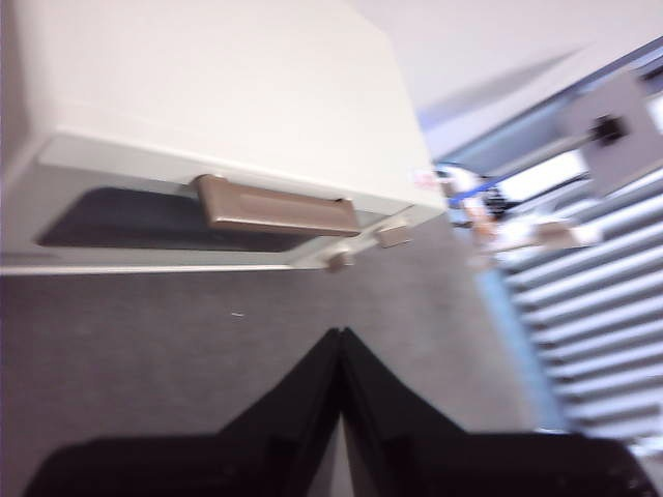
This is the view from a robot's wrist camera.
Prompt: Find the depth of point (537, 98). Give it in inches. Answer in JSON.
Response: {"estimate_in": 54.9}

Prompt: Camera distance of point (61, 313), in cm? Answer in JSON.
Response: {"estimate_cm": 35.0}

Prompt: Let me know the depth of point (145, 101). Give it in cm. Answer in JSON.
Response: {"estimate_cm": 21.7}

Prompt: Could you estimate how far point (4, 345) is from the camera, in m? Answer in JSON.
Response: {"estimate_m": 0.316}

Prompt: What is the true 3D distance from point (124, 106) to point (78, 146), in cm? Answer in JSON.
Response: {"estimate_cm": 2.8}

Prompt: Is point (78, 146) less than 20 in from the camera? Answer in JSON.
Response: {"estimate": true}

